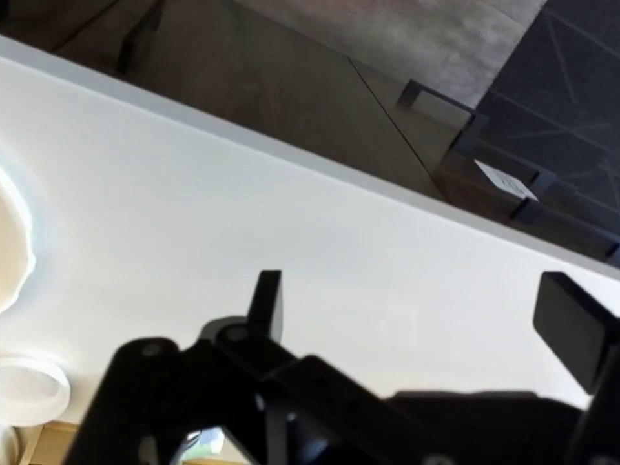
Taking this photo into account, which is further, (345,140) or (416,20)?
(416,20)

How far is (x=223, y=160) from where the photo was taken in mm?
382

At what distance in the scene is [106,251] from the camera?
417 millimetres

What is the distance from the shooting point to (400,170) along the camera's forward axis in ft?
1.867

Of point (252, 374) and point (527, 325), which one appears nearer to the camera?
point (252, 374)

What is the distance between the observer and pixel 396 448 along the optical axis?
2.82 inches

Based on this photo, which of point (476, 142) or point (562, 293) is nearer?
point (562, 293)

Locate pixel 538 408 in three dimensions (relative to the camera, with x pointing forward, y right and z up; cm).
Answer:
(9.2, 4.5, -3.4)

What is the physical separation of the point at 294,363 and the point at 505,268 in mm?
446

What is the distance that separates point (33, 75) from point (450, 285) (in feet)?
1.345

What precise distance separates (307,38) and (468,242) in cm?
79.5

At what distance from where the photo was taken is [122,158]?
14.57 inches

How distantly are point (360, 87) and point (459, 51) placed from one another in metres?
0.487

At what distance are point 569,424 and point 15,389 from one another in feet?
1.792

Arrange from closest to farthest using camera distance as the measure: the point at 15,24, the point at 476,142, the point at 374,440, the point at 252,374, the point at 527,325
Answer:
the point at 374,440
the point at 252,374
the point at 15,24
the point at 527,325
the point at 476,142

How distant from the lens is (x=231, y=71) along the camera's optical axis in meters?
0.601

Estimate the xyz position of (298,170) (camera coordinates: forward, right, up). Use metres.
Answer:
(0.396, -0.010, 0.052)

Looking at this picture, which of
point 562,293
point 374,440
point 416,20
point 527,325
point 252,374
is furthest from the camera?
point 416,20

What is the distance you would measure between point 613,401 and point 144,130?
0.346 m

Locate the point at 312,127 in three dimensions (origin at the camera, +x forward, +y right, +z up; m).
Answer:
(0.555, 0.003, 0.123)

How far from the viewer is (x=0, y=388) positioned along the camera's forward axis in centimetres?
48.5

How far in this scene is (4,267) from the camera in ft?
1.309

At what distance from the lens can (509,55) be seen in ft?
4.055
